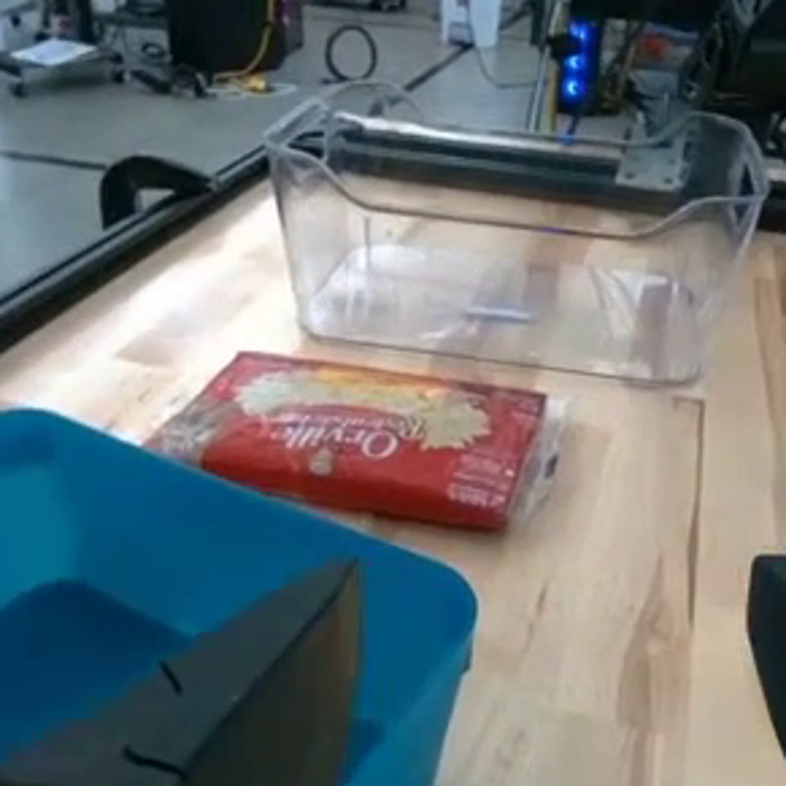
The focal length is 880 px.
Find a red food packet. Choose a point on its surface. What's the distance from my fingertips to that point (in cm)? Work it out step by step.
Where the fingertips would meet: pixel (564, 587), depth ~ 11.0 cm
Red food packet: pixel (357, 438), depth ~ 36.8 cm
Forward = object depth - fingertip depth = 36.8 - 11.0 = 25.8 cm
Right of the fingertips ~ -6.3 cm
Down from the fingertips ~ -1.7 cm
Total distance = sqrt(forward**2 + right**2 + down**2) = sqrt(25.8**2 + (-6.3)**2 + (-1.7)**2) = 26.6 cm
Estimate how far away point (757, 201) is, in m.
0.398
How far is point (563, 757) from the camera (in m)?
0.270
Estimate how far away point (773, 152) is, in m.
0.669
